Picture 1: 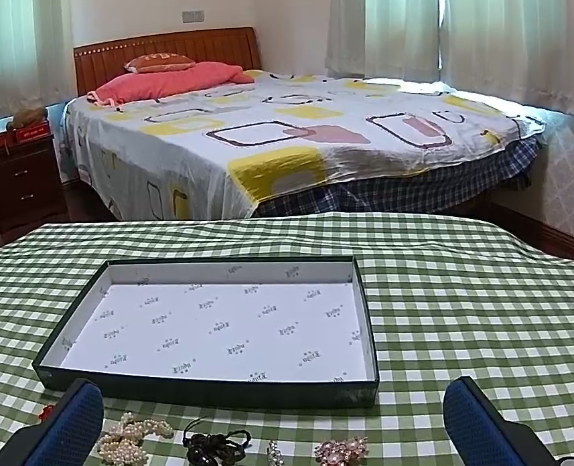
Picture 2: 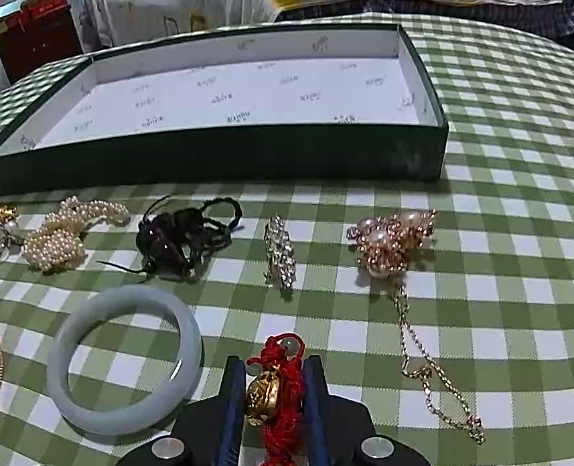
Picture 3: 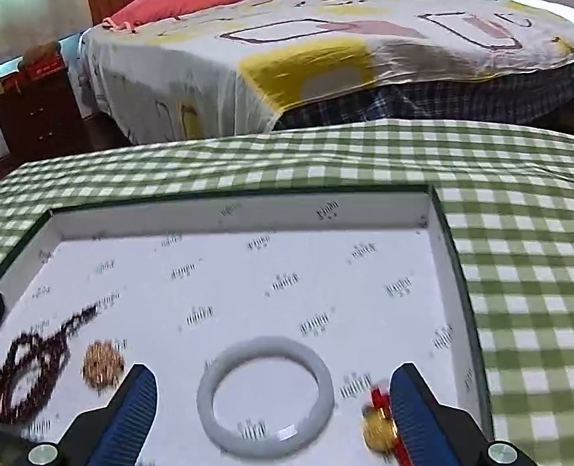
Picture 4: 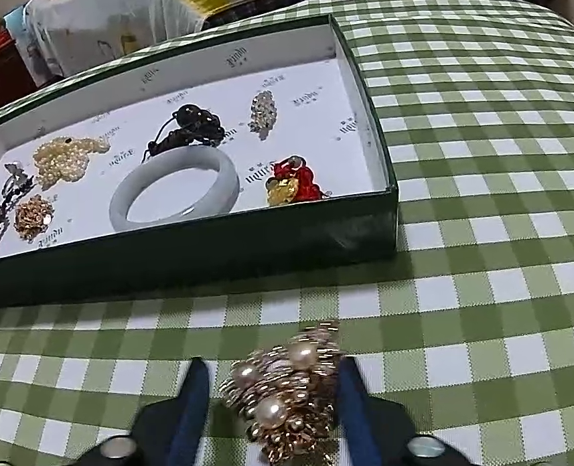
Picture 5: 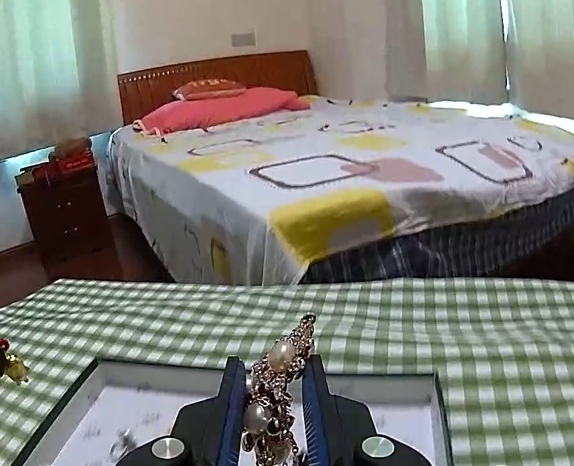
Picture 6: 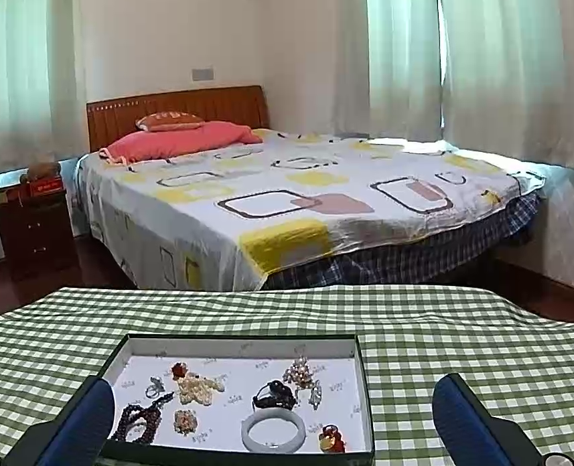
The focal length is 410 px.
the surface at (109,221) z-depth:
1.73 metres
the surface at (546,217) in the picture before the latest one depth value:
0.97 metres
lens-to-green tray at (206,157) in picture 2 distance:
0.23 metres
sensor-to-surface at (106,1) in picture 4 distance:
0.68 metres
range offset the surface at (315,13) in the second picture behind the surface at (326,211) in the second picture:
0.44 metres
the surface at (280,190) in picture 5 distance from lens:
0.74 metres
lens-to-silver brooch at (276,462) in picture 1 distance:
0.28 metres
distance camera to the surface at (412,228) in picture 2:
0.17 metres
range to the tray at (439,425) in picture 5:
0.28 metres
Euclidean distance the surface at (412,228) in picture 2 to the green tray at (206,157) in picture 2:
0.12 metres
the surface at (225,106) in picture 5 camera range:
2.16 metres
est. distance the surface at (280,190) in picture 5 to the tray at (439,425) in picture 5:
0.53 metres
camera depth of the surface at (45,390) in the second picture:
0.14 metres
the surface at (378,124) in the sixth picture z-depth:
2.16 metres
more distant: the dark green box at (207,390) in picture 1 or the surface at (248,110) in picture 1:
The surface at (248,110) in picture 1
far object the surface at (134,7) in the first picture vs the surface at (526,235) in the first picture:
The surface at (134,7) in the first picture
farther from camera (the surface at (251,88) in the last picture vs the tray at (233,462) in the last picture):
The surface at (251,88) in the last picture
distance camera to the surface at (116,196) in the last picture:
1.61 metres
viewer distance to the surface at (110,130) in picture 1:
1.43 metres
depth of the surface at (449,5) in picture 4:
0.41 metres
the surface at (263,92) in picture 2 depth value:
0.32 metres
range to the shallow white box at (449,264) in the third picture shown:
0.23 metres
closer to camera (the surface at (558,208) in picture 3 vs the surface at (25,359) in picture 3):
The surface at (25,359) in picture 3
